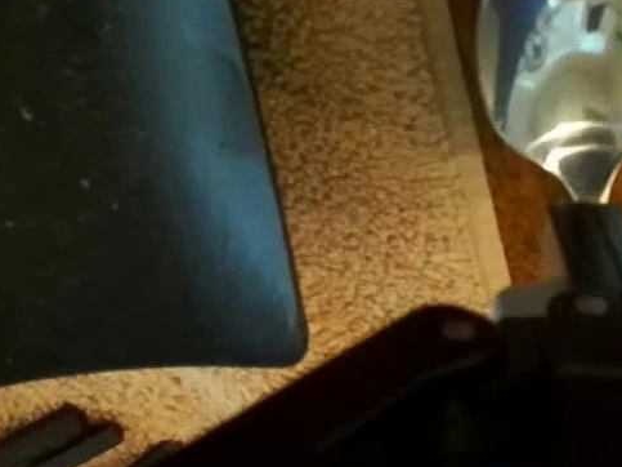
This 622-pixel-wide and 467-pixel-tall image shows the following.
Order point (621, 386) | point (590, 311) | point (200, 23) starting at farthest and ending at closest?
point (200, 23)
point (590, 311)
point (621, 386)

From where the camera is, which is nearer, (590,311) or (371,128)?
(590,311)

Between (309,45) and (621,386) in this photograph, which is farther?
(309,45)

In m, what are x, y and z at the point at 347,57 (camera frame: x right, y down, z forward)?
(0.007, -0.035, 0.187)

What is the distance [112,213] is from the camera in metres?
0.184

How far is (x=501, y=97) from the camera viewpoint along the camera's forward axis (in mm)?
171

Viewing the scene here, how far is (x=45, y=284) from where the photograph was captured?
7.49 inches

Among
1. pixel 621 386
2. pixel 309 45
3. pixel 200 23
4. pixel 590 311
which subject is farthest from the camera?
pixel 309 45

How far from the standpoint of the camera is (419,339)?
0.385 feet

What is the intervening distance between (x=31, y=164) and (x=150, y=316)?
3.6 centimetres

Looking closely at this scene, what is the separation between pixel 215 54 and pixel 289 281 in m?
0.045

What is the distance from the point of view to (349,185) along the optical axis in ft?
0.678

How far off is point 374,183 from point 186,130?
0.049 metres

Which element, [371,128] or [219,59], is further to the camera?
[371,128]

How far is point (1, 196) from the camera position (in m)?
0.186

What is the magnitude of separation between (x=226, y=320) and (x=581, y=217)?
71 millimetres

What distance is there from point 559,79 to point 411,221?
0.189 ft

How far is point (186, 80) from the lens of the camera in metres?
0.170

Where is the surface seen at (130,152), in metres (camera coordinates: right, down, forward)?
(-0.033, -0.015, 0.179)

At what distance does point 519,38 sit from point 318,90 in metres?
0.047

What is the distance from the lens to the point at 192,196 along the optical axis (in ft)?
0.584

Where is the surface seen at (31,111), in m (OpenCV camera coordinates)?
(-0.051, -0.023, 0.180)

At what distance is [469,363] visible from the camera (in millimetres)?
115
